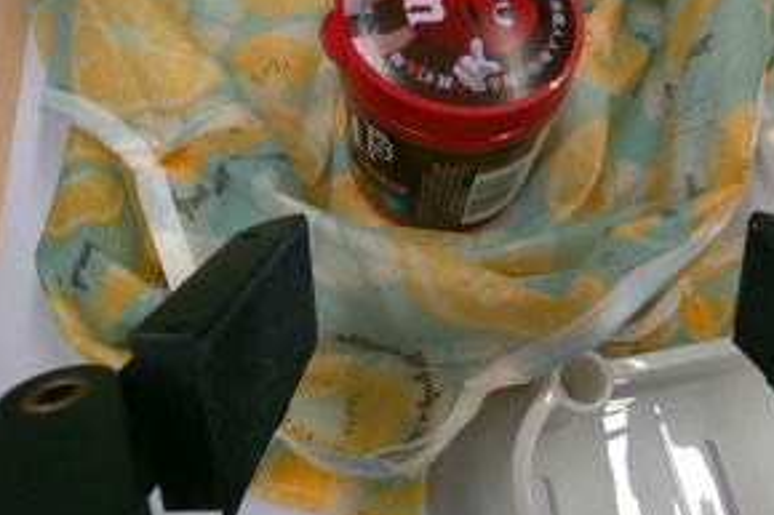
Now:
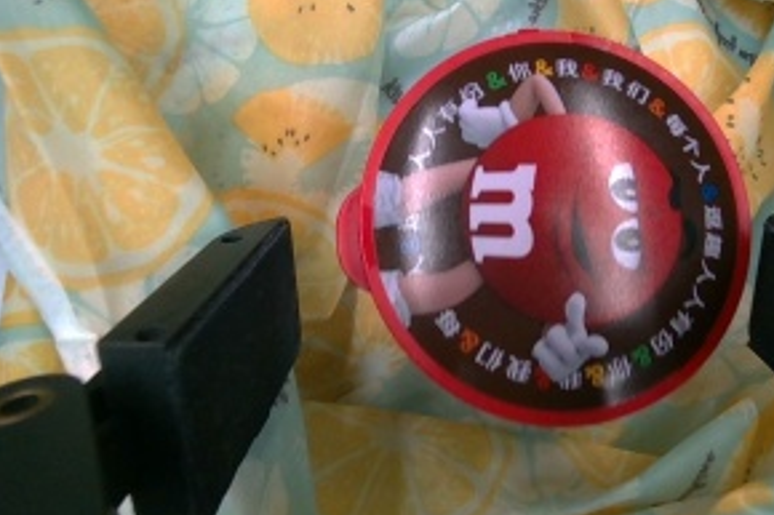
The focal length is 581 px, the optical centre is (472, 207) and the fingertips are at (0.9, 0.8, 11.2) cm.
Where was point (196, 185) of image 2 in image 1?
[212, 62]
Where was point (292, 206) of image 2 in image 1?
[277, 119]
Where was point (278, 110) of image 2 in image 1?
[264, 49]
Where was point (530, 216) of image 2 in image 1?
[441, 1]
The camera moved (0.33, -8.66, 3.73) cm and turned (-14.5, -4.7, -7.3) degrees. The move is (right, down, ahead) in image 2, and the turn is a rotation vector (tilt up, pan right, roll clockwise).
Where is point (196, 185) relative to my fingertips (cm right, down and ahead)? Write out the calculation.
In image 1: (212, 62)
Lens distortion: small
With the camera's turn undone = (212, 62) rotated by (14.5, 4.7, 7.3) degrees = (274, -133)
Parallax in y = -133 − 185 = -318 px
Pixels from centre = -133 − 207 = -340 px
Depth = (focal length × move down − pixels from centre × move ahead) ÷ parallax = (581 × (-8.66) − (-340) × 3.73) ÷ (-318) = (-5031.46 − (-1268.2)) ÷ (-318) = -3763.26 ÷ (-318) = 11.8 cm
Right of the camera = (x − centre x) × depth ÷ focal length = (196 − 472) × 11.8 ÷ 581 = -5.6 cm
Down from the camera = (y − centre y) × depth ÷ focal length = (185 − 207) × 11.8 ÷ 581 = -0.4 cm
Offset = (right, down, depth) − fingertips = (-5.6, -0.4, 11.8) − (0.9, 0.8, 11.2) = (-6.5, -1.2, 0.6) cm
Between the fingers? no
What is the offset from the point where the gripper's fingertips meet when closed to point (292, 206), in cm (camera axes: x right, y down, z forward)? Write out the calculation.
In image 1: (277, 119)
Lens distortion: small
With the camera's turn undone = (277, 119) rotated by (14.5, 4.7, 7.3) degrees = (339, -60)
Parallax in y = -60 − 206 = -266 px
Pixels from centre = -60 − 207 = -267 px
Depth = (focal length × move down − pixels from centre × move ahead) ÷ parallax = (581 × (-8.66) − (-267) × 3.73) ÷ (-266) = (-5031.46 − (-995.91)) ÷ (-266) = -4035.55 ÷ (-266) = 15.2 cm
Right of the camera = (x − centre x) × depth ÷ focal length = (292 − 472) × 15.2 ÷ 581 = -4.7 cm
Down from the camera = (y − centre y) × depth ÷ focal length = (206 − 207) × 15.2 ÷ 581 = 0.0 cm
Offset = (right, down, depth) − fingertips = (-4.7, 0.0, 15.2) − (0.9, 0.8, 11.2) = (-5.6, -0.8, 4.0) cm
Between the fingers? no
